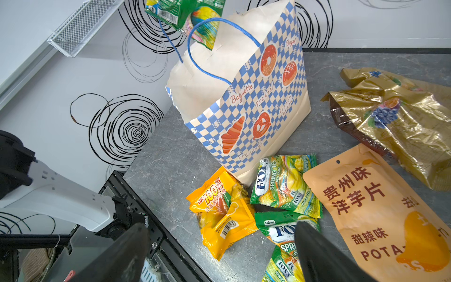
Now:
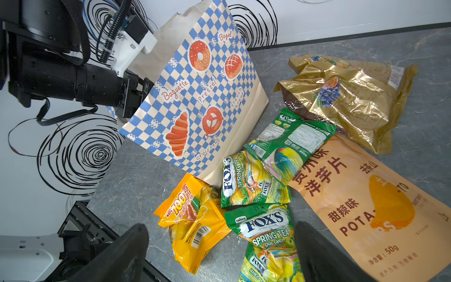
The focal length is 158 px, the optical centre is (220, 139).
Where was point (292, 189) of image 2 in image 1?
[322, 204]
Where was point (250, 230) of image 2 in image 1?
[279, 235]
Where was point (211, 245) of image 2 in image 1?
[236, 239]
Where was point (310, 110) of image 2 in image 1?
[358, 128]
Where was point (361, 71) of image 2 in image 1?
[431, 97]
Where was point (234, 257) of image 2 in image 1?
[256, 255]
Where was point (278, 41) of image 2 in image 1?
[329, 45]
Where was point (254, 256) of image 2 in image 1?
[280, 260]
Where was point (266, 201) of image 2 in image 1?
[295, 210]
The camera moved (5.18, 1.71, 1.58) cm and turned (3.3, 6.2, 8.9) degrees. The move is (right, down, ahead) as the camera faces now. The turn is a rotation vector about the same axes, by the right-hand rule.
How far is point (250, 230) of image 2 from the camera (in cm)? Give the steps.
In image 1: (279, 235)
Lens distortion: small, but non-square pixels can throw off triangulation
Depth ≈ 28.8 cm
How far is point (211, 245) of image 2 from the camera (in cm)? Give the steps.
In image 1: (236, 239)
Lens distortion: small, but non-square pixels can throw off triangulation
Depth ≈ 33.9 cm
